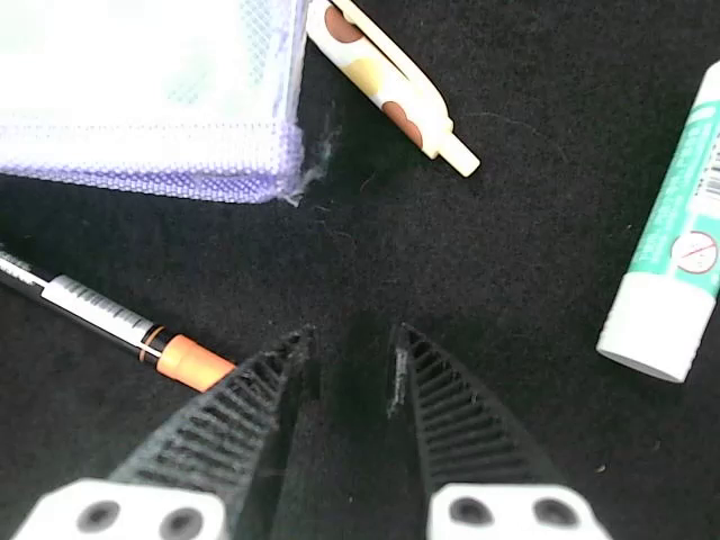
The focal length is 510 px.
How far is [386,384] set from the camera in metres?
0.141

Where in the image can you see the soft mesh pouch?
[147,101]

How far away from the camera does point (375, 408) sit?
0.463 ft

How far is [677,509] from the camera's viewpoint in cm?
13.6

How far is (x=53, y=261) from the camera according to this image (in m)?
0.146

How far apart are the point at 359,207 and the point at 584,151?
66 mm

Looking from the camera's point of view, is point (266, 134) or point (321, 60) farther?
point (321, 60)

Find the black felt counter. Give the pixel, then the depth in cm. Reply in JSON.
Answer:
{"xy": [506, 259], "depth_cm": 14.3}

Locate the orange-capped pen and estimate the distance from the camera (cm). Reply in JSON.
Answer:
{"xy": [114, 316], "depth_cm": 13.6}

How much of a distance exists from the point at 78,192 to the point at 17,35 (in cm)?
4.5

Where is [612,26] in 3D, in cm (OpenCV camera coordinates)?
(7.5, -6.9, 14.7)

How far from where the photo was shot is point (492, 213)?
14.4 cm

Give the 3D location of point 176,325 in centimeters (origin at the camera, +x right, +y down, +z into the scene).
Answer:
(-5.0, 1.7, 14.4)

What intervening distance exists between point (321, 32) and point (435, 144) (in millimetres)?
43

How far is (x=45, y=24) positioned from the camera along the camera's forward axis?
139 mm

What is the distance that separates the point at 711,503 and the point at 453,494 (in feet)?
0.348

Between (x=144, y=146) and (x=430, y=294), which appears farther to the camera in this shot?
(x=430, y=294)

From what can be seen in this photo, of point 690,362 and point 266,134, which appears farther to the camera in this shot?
point 690,362

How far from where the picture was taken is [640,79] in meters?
0.146

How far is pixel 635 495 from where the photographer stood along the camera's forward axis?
0.450 feet
